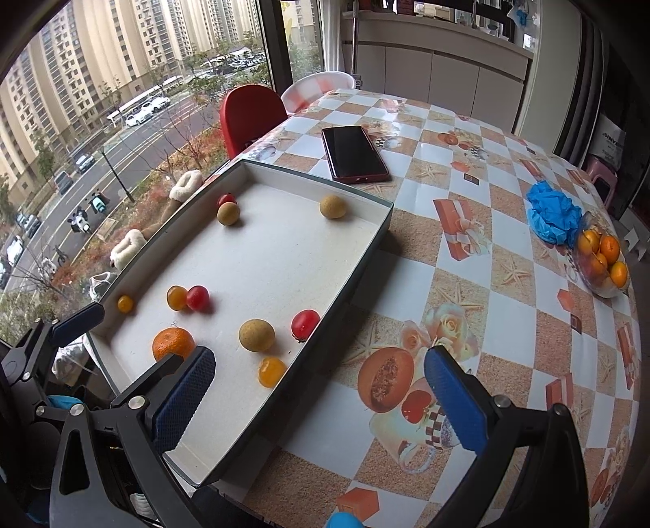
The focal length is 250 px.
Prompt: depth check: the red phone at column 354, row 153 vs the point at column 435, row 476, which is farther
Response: the red phone at column 354, row 153

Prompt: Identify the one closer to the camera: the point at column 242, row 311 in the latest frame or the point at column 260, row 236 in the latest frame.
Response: the point at column 242, row 311 in the latest frame

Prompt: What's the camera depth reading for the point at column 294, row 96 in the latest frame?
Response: 1.077 m

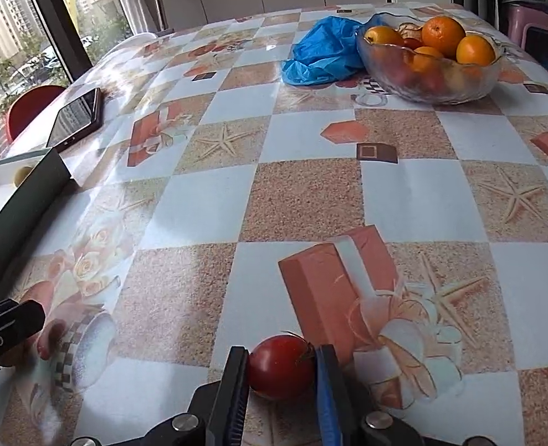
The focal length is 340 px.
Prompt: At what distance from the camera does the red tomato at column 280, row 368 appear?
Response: 0.101 m

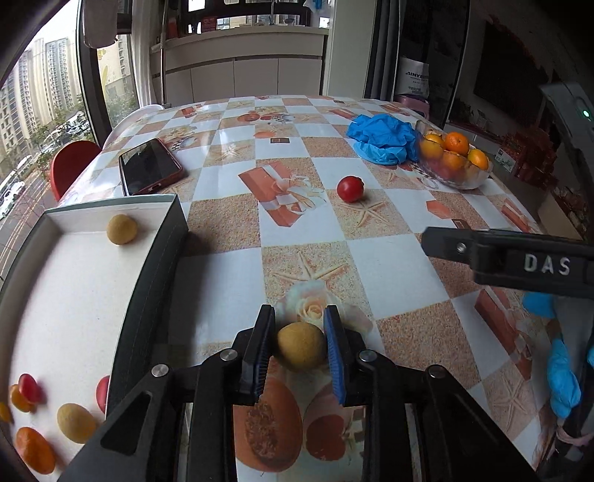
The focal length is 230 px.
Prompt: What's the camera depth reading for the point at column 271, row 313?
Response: 0.113 m

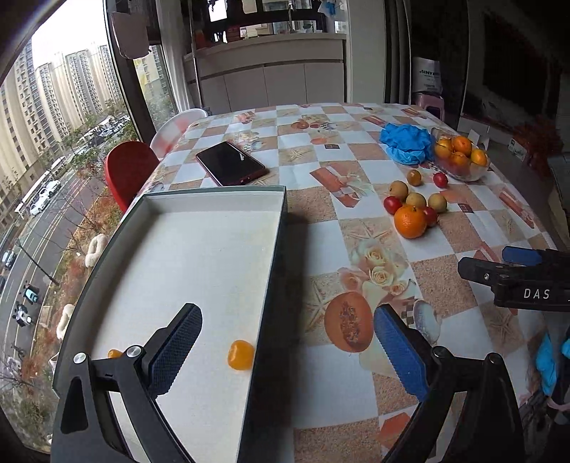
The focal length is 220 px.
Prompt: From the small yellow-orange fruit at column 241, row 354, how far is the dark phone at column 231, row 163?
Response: 0.296 m

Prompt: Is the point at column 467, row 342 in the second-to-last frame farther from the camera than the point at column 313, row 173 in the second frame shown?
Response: no

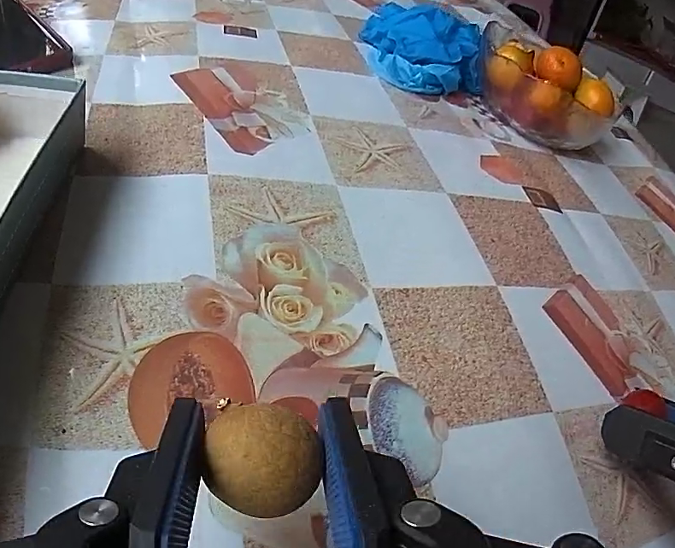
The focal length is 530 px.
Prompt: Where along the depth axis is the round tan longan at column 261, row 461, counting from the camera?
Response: 0.101 m

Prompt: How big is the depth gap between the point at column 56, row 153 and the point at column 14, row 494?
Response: 0.066 m

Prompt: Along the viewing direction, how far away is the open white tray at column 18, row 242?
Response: 0.162 m

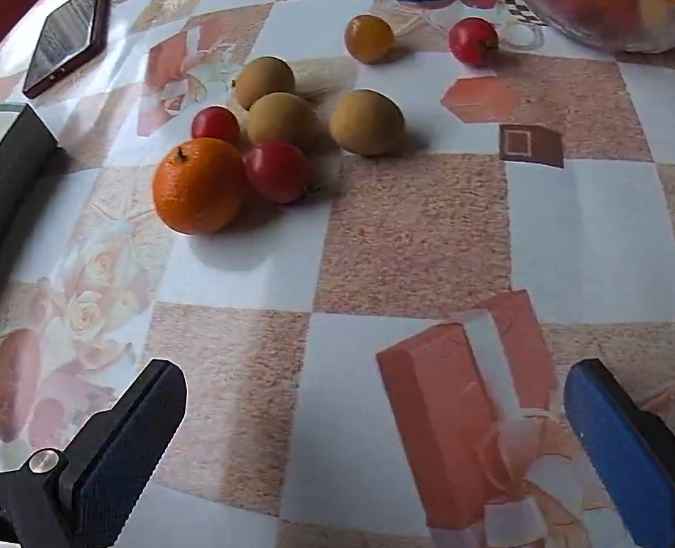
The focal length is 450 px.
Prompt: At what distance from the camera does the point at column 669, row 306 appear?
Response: 0.120 m

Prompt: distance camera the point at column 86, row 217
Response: 0.193 m

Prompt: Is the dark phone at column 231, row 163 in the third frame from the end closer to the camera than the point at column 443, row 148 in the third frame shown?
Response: no

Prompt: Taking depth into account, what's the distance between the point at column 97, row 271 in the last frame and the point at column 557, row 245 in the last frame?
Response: 0.183 m

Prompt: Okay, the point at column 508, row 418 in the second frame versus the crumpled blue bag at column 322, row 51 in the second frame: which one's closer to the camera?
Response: the point at column 508, row 418 in the second frame

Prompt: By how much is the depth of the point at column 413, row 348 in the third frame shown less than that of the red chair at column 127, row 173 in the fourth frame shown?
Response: 0.596 m

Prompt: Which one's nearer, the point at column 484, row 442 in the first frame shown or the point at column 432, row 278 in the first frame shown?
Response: the point at column 484, row 442 in the first frame shown

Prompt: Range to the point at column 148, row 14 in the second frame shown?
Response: 1.416 m

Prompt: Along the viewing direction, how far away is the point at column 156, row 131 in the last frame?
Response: 0.209 m

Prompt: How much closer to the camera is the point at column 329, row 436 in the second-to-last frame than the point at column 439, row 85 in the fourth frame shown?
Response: 0.978 m

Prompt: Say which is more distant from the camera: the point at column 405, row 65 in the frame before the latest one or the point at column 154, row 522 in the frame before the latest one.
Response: the point at column 405, row 65 in the frame before the latest one

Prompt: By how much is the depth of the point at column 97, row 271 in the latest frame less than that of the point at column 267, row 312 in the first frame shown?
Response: 0.034 m

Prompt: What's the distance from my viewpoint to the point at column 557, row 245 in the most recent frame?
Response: 0.139 m

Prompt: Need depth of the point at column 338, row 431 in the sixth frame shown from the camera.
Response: 0.129 m

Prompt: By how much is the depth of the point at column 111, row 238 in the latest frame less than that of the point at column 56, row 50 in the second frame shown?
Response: 0.926 m

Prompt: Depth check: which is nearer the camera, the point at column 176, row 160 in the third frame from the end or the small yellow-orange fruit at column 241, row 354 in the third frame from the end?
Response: the small yellow-orange fruit at column 241, row 354 in the third frame from the end

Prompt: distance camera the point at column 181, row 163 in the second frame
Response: 0.242 m

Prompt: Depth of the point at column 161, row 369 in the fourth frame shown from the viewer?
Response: 0.064 m

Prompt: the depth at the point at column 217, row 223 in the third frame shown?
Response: 0.177 m

